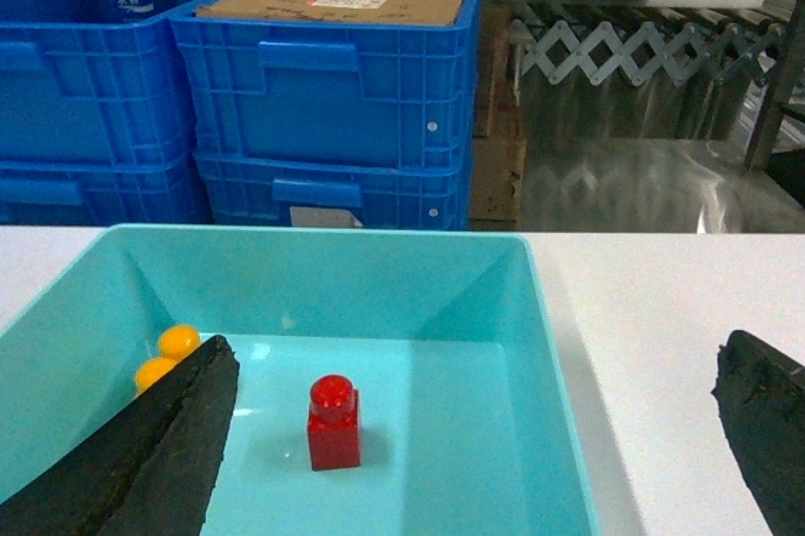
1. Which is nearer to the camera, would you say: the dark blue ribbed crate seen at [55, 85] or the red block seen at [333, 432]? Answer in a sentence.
The red block is closest.
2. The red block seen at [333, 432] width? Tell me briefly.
Around 0.030 m across.
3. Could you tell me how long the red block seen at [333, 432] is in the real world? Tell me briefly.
0.060 m, roughly.
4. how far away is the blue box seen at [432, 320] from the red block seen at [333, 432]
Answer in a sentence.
I'd say 0.133 m.
